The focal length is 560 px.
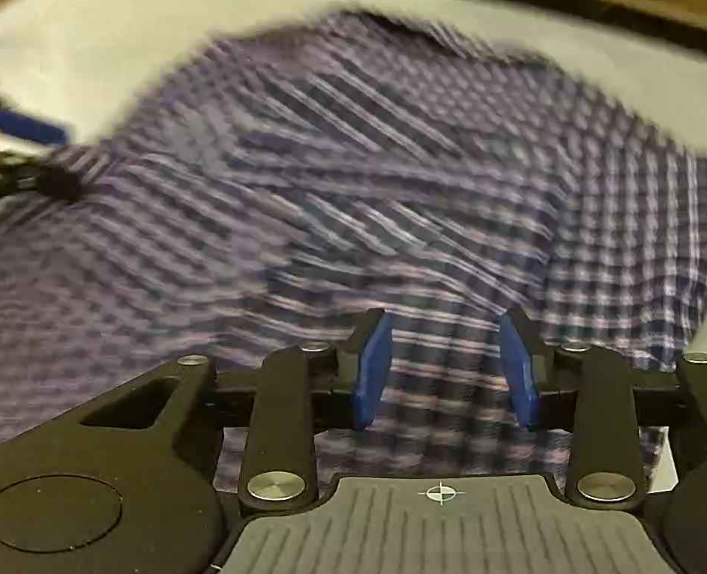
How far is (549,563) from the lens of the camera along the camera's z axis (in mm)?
50

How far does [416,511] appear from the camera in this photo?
0.060m

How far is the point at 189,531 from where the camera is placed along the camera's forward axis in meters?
0.056

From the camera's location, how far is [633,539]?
5.1 centimetres

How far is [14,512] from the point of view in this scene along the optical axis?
0.056 meters

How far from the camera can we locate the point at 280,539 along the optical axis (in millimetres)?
57

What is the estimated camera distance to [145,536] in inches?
2.16

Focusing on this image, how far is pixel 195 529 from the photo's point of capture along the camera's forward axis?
0.057 metres

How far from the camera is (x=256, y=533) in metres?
0.058
